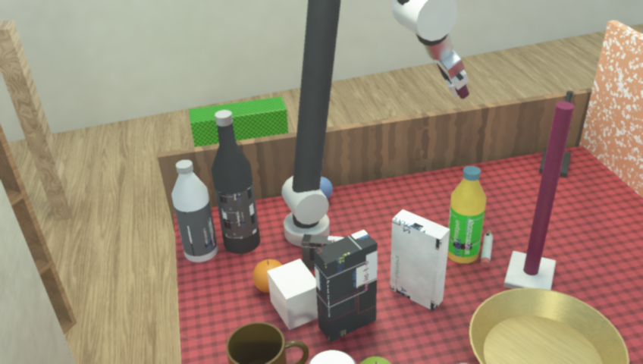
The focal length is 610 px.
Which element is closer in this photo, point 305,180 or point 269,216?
point 305,180

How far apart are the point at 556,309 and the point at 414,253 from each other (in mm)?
265

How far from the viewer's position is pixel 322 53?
1046 mm

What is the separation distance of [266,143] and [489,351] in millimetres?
639

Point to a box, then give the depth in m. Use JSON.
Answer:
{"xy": [293, 293], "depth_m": 1.030}

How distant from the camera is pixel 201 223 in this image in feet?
3.85

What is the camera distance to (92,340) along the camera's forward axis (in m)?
2.16

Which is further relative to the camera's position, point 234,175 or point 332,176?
point 332,176

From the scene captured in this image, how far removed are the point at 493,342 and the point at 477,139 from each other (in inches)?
23.36

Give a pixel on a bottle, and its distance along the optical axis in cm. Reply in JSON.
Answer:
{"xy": [193, 214], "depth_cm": 115.6}

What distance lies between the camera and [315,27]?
1.02 metres

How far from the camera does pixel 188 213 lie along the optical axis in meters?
1.15

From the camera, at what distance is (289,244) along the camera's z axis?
1.25m

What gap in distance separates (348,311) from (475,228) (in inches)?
11.89

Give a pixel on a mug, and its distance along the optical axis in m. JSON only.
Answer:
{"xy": [261, 345], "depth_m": 0.989}

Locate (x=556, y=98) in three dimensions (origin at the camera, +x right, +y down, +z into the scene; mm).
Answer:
(566, -200, 1461)

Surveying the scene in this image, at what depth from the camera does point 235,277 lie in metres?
1.18

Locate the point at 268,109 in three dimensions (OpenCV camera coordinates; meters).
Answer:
(-0.230, -0.317, 2.659)

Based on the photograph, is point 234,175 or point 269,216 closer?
point 234,175

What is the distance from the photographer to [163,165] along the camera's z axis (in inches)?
51.85
